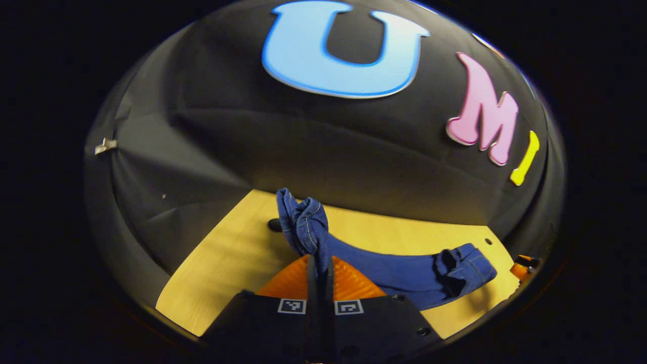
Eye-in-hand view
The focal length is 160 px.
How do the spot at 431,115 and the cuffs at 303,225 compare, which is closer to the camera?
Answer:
cuffs at 303,225
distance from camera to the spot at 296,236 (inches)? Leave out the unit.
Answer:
6.1
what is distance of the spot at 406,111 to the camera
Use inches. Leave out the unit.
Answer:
8.7
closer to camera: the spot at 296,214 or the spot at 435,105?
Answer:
spot at 296,214
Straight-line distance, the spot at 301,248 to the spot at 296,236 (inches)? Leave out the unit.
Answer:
0.6
